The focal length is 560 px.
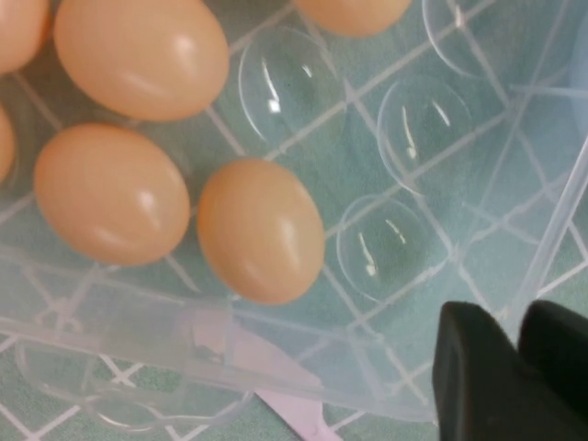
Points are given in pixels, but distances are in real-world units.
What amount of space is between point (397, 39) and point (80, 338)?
0.498 ft

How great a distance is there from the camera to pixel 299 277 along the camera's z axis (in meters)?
0.188

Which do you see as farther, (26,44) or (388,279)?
(388,279)

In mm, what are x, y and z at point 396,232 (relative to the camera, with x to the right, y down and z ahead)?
(41, 3, 230)

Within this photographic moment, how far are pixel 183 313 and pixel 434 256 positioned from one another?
0.106 meters

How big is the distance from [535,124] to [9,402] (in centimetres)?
24.4

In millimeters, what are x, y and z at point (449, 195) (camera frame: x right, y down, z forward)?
(62, -12, 228)

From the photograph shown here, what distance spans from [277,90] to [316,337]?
0.104 m

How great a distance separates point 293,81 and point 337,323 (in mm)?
102

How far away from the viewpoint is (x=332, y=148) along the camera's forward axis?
21.9 cm

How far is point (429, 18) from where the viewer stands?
0.210 metres

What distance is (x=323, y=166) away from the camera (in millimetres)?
220

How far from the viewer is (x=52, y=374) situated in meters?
0.234

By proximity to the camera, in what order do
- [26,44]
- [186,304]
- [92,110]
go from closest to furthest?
[26,44] → [92,110] → [186,304]

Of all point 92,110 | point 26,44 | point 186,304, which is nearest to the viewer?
point 26,44

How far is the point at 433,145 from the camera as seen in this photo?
222mm

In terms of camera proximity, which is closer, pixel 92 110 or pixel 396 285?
pixel 92 110

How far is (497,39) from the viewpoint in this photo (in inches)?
8.42

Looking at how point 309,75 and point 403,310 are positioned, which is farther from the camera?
point 403,310

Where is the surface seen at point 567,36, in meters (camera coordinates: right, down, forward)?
(0.103, -0.072, 0.215)

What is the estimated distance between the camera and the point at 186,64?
168mm

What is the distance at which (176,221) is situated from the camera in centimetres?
18.5

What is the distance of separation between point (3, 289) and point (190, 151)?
94mm
